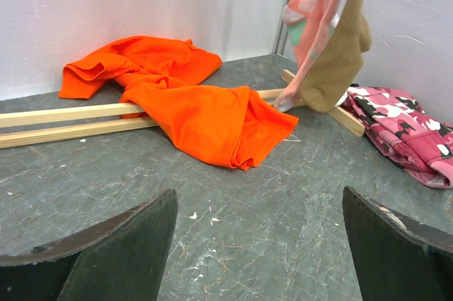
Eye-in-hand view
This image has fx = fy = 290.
[request] In which direction and by how much should the end effector translate sideways to align with the brown sock at pixel 339,62? In millimeters, please.
[reply] right by 129
[request] does the gripper's pointing line pass within 50 mm of the salmon-pink knit sock at pixel 308,14
Write 1 for yes and 0 for no.
[reply] 0
[request] How far do I need to slide sideways to line up with the orange garment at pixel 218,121? In millimeters, please.
[reply] left by 66
[request] Give the along-axis distance from the fingertip plane to the brown sock at pixel 339,62. In millimeters, please.
[reply] 335
[request] What's the approach distance from the fingertips to the salmon-pink knit sock at pixel 308,14? In millimeters, please.
[reply] 416
